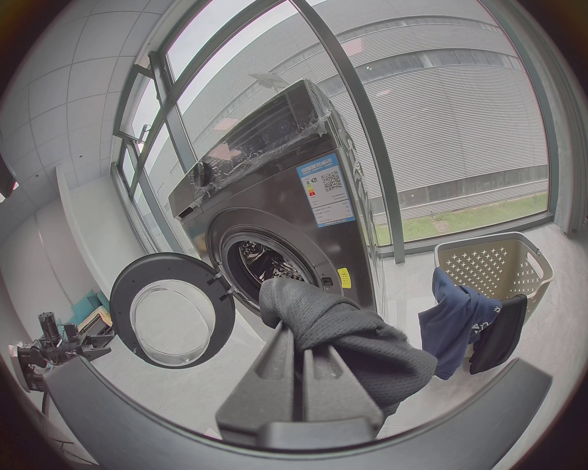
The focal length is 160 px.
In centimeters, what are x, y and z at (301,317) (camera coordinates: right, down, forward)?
(0.4, 4.4, 7.9)

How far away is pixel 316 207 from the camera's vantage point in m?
0.27

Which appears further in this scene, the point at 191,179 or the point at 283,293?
the point at 191,179

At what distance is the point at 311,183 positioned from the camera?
248 mm

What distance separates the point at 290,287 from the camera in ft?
0.34

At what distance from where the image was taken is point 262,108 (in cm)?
21.7

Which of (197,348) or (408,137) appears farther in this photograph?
(408,137)

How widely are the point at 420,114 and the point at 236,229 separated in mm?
1069

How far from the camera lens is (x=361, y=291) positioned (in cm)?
31.1

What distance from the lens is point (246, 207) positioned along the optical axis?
331 millimetres

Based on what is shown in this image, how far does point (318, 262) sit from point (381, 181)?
66.6cm

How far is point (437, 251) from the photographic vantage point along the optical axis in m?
0.40

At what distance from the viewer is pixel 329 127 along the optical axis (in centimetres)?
20.2

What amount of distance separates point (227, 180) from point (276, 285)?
0.28 m

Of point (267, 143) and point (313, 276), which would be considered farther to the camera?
point (313, 276)

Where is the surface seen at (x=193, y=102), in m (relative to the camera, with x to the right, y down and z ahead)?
(-0.954, -1.247, 1.058)

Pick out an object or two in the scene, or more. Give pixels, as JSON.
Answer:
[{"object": "black cloth", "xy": [499, 334]}, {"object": "blue cloth", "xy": [454, 322]}]

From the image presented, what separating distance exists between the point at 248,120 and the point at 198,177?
0.614 feet
